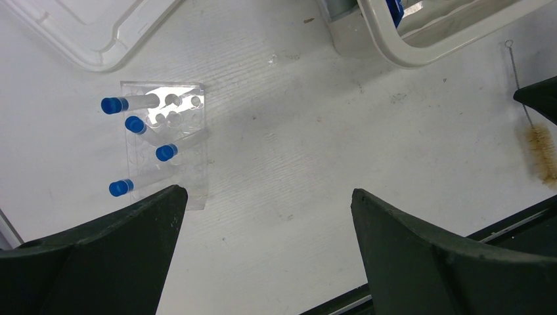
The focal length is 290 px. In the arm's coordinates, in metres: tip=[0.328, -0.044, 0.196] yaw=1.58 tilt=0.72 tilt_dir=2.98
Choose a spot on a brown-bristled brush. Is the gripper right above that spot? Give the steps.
Brown-bristled brush: at (538, 134)
Spot straight below the gripper: (250, 146)
Gap right in the picture ≈ 0.393 m
Gap up in the picture ≈ 0.011 m
Picture right, in the arm's axes = (cos(yaw), sin(yaw)) = (cos(1.58), sin(1.58)) = (-0.009, 1.000)
Picture up, in the arm's axes = (-sin(yaw), cos(yaw)) = (-1.000, -0.009)
Move = gap right × picture right + gap up × picture up = 0.393 × (-0.009, 1.000) + 0.011 × (-1.000, -0.009) = (-0.015, 0.393) m
Target = tip + move = (0.328, -0.044) + (-0.015, 0.393) = (0.313, 0.349) m
Distance to move = √((-0.015)² + 0.393²) = 0.393 m
Lined up (within 0.02 m)? 0.393 ≥ 0.02, so no
